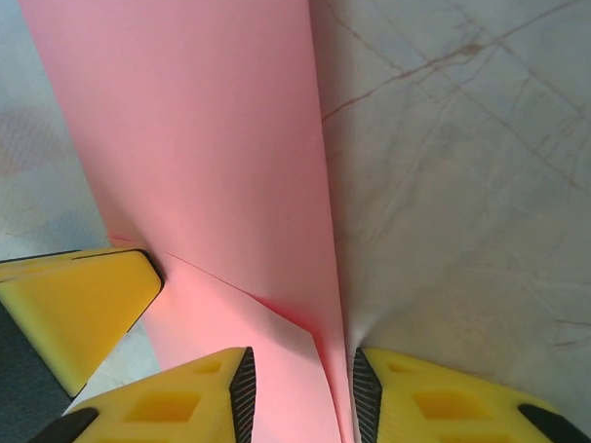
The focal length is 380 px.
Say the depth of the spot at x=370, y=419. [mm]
Its depth is about 77 mm.
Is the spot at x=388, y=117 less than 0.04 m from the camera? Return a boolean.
false
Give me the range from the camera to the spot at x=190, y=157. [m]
Approximately 0.091 m.
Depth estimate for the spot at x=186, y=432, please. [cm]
The camera is 5.6 cm from the spot at x=186, y=432.
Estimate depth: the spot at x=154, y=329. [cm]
About 15.5 cm from the camera.
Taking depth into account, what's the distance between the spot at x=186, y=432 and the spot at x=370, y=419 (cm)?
I'd say 3.8 cm.
